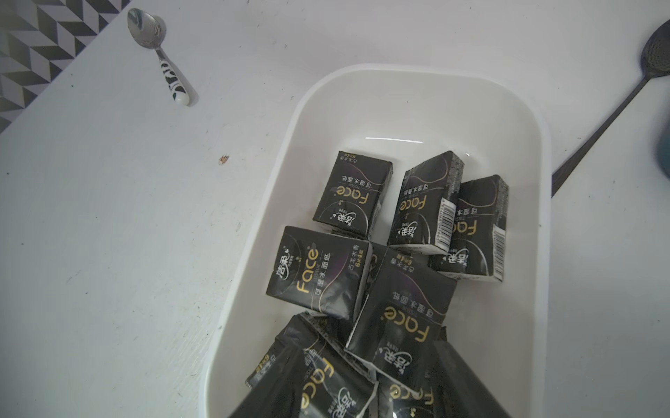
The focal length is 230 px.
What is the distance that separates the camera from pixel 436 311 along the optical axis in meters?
0.131

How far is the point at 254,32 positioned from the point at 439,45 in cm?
22.5

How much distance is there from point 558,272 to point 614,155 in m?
0.108

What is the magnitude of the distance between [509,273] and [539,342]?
0.038 m

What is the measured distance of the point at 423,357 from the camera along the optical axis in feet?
0.413

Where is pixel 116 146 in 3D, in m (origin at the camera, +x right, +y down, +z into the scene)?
(-0.271, -0.077, 0.278)

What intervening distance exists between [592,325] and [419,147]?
167 millimetres

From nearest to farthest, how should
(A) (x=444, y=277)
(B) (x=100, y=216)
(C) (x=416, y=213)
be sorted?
1. (A) (x=444, y=277)
2. (C) (x=416, y=213)
3. (B) (x=100, y=216)

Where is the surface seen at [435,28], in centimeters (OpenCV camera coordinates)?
(10.1, -19.1, 25.7)

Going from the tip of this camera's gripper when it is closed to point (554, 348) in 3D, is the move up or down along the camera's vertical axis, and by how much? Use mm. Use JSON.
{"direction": "down", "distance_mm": 33}

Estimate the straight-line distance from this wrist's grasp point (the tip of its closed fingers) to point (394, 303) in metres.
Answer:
0.047

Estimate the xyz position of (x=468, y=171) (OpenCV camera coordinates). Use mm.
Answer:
(103, -34, 194)

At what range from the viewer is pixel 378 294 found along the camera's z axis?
0.137m

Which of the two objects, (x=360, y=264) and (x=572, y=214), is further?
(x=572, y=214)

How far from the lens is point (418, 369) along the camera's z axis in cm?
12.5

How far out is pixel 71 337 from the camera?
218 millimetres

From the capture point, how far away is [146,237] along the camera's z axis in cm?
23.6

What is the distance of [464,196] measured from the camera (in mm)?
164

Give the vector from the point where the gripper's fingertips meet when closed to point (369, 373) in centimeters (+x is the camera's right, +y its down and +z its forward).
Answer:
(1.1, 4.3, 5.4)

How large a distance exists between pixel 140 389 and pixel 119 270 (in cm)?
10.4

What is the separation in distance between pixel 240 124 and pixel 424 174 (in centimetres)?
20.3

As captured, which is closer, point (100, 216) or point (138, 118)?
point (100, 216)

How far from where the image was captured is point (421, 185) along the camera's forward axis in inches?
6.77

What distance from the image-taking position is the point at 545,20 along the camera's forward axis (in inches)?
9.41

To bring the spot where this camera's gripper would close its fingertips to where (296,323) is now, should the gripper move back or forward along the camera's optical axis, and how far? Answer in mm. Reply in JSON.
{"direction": "forward", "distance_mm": 52}

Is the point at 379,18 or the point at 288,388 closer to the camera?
the point at 288,388

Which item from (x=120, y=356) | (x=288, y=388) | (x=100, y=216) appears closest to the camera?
(x=288, y=388)
